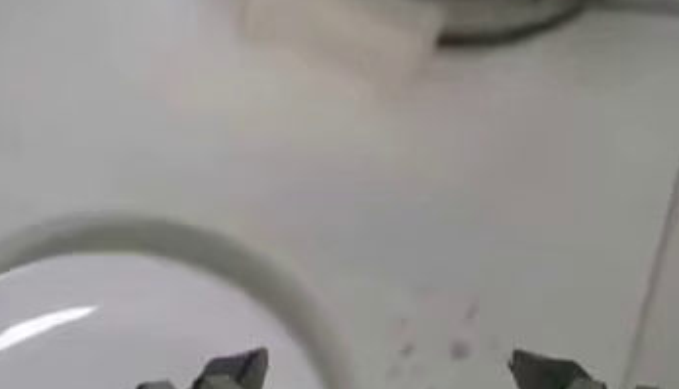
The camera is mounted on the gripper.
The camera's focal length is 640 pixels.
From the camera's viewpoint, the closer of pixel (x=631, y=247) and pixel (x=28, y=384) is pixel (x=28, y=384).
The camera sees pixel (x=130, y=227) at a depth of forty-five centimetres.
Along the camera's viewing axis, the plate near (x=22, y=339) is forty-two centimetres out.
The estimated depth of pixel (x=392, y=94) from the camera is forty-eight centimetres.
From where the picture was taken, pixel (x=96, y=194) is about forty-four centimetres away.
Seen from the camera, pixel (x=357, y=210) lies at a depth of forty-eight centimetres.
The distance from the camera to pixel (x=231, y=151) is forty-six centimetres.
